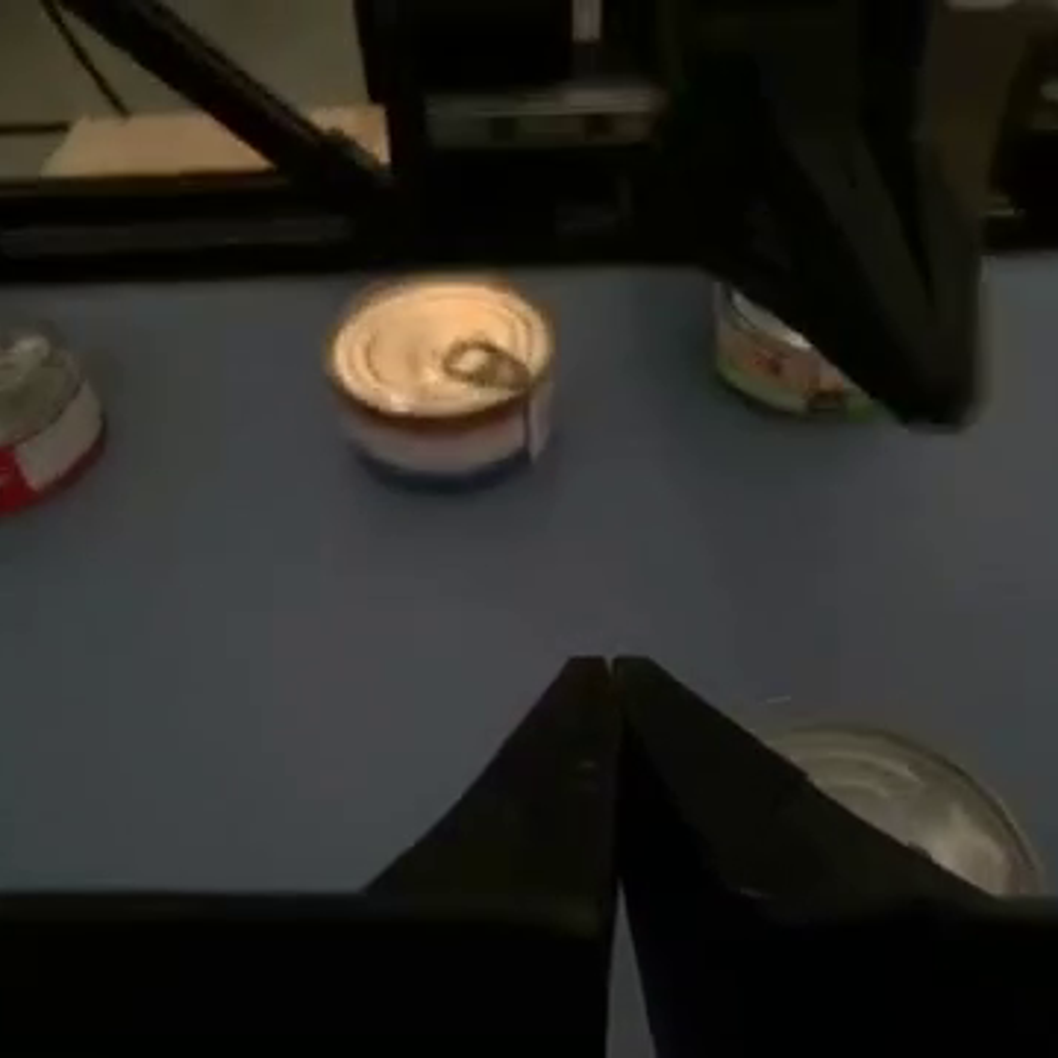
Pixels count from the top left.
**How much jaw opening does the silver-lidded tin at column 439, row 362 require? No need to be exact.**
8 centimeters

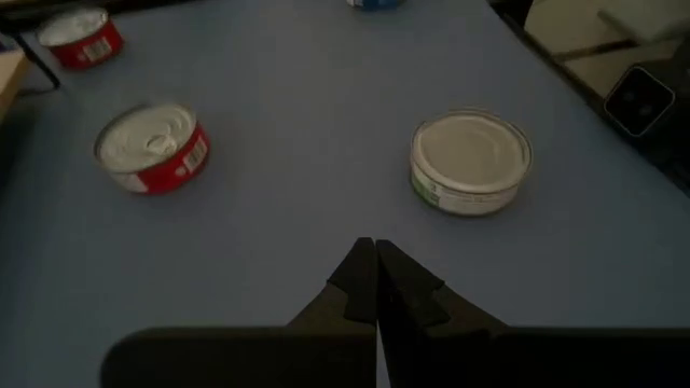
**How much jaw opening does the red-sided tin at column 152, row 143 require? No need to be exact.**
8 centimeters

